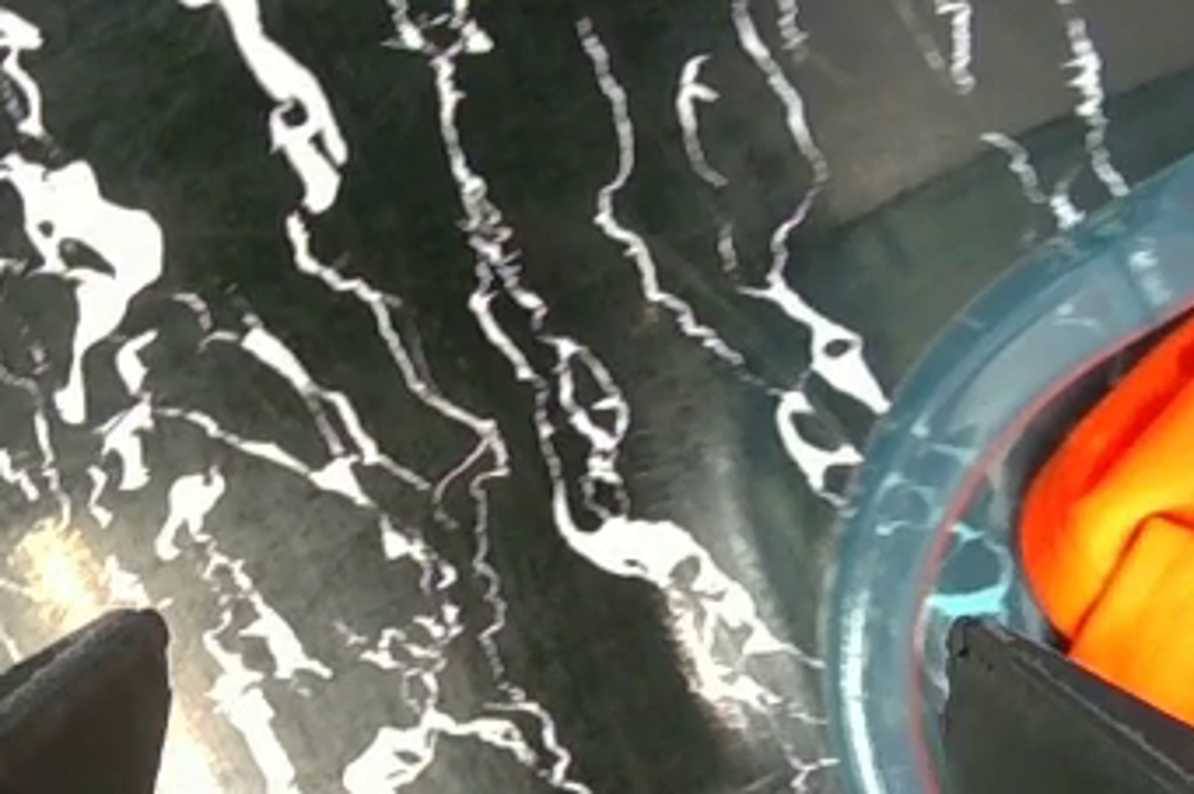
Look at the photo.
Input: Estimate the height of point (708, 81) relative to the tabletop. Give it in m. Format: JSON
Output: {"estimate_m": 0.000}
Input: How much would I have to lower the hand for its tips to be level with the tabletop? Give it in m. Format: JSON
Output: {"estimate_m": 0.166}
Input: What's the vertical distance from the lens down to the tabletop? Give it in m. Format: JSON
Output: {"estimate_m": 0.307}
